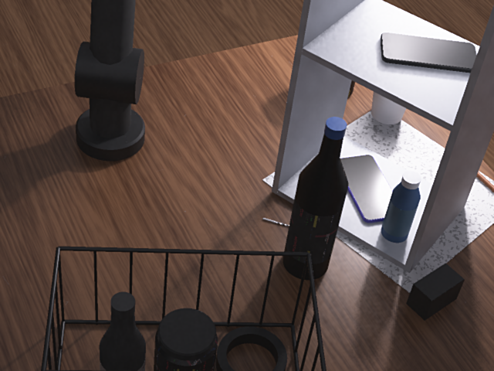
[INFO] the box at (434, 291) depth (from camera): 141 centimetres.
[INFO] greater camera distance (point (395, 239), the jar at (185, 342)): Point (395, 239).
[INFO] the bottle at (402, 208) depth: 147 centimetres.
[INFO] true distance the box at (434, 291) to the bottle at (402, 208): 15 centimetres.
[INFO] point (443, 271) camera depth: 144 centimetres.
